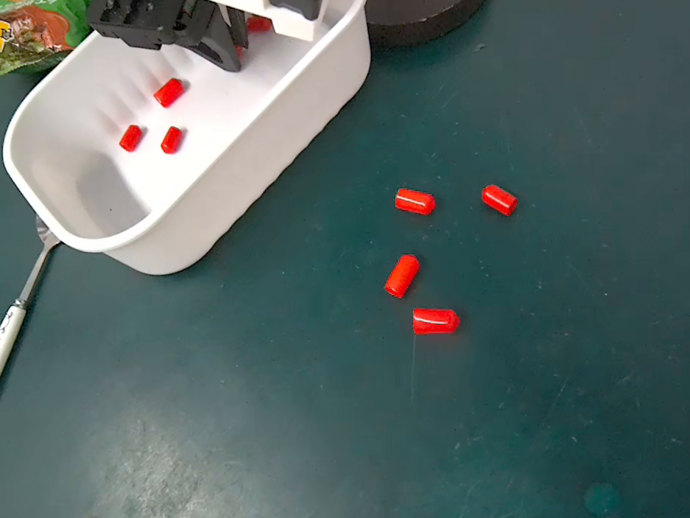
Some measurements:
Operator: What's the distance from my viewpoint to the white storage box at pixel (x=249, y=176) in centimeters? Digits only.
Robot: 31.4
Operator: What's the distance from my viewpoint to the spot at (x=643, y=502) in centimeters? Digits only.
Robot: 22.5
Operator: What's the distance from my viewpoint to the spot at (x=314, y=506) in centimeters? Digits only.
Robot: 25.4
